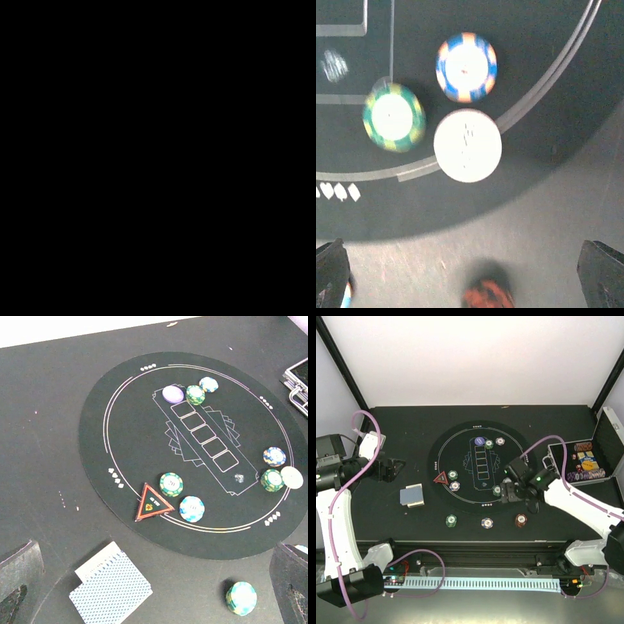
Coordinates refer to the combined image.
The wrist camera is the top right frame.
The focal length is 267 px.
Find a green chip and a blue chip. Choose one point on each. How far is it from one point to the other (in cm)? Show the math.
Green chip: at (393, 116), depth ≈ 17.4 cm
Blue chip: at (466, 66), depth ≈ 17.3 cm
Gap across the image ≈ 5.8 cm
Depth gap = 17.4 − 17.3 = 0.1 cm
Total distance = √(gap across the image² + depth gap²) = √(5.8² + 0.1²) = 5.8 cm
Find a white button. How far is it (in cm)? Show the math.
Location: (466, 145)
Edge pixels: (467, 109), (467, 182)
Apparent size = 182 − 109 = 73 px
Actual size ≈ 5.1 cm
Depth = focal length × actual size / apparent size = 267 × 5.1 / 73 = 18.7 cm
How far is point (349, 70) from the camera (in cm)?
19.3
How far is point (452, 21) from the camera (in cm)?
18.6
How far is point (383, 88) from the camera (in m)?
0.176
